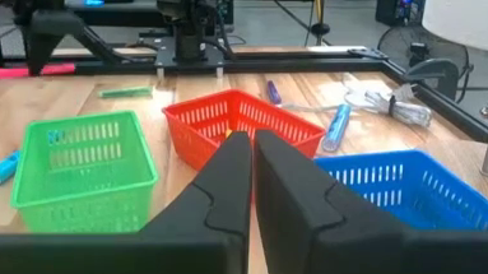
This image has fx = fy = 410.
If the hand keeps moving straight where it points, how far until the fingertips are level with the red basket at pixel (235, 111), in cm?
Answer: Still 37.8 cm.
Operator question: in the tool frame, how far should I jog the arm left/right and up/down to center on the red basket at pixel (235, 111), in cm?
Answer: It's 1.7 cm right and 16.8 cm down in the gripper's frame.
